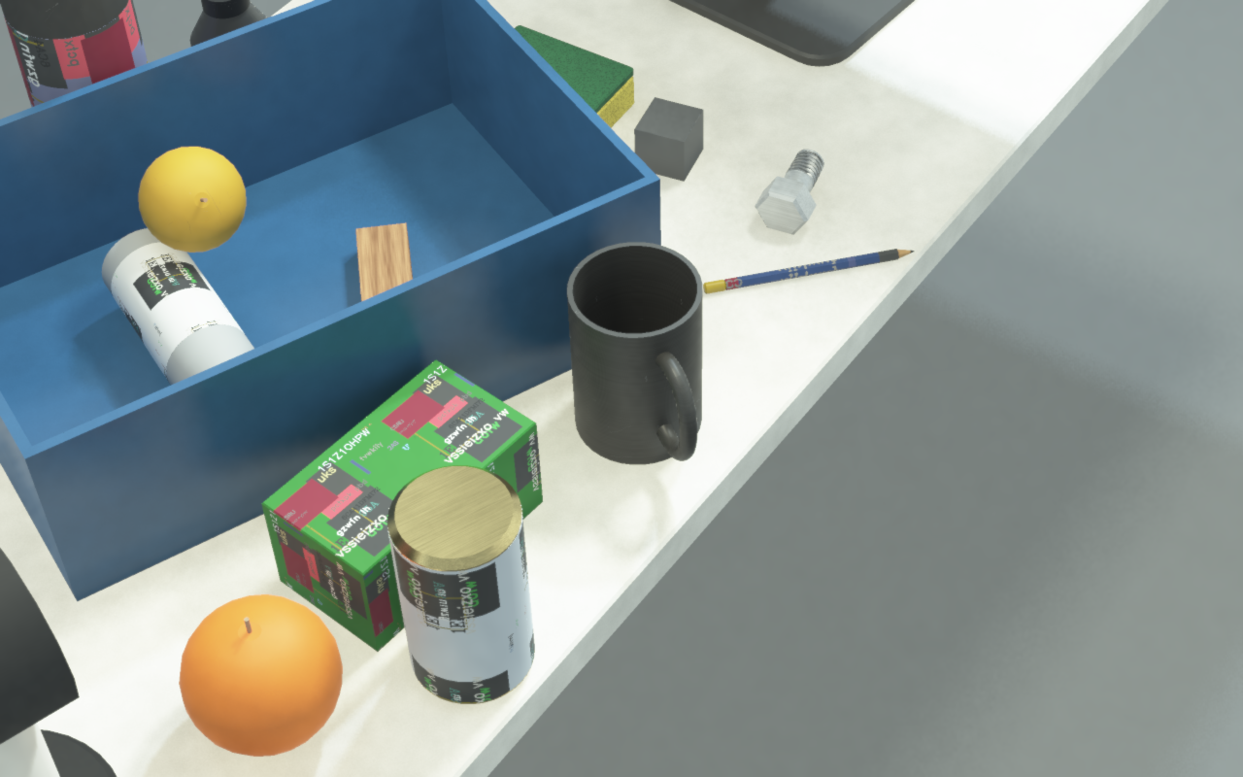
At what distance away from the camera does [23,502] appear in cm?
116.3

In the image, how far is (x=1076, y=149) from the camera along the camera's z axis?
256.2 centimetres

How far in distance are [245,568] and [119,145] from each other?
0.981 feet

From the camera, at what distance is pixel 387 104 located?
53.89 inches

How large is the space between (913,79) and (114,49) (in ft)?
1.75

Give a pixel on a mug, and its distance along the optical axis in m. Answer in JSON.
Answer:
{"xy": [637, 370], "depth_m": 1.124}

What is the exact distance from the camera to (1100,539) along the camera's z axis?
2148 millimetres

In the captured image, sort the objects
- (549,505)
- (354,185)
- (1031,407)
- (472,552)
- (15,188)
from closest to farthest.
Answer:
(472,552) < (549,505) < (15,188) < (354,185) < (1031,407)

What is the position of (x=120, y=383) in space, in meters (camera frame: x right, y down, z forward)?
(-0.299, -0.003, 1.232)

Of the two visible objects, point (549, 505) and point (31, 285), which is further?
point (31, 285)

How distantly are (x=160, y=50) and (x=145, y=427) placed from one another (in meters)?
1.77

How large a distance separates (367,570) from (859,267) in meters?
0.40

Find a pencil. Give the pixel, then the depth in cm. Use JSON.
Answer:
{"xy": [804, 270], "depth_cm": 127.8}

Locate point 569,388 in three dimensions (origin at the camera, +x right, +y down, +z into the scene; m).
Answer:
(-0.031, 0.000, 1.224)

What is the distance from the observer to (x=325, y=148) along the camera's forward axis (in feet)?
4.47

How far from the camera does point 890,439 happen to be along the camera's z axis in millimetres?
2248

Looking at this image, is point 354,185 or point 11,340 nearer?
point 11,340

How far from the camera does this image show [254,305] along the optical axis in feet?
4.18

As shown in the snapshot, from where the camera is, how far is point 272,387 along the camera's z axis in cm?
110.3
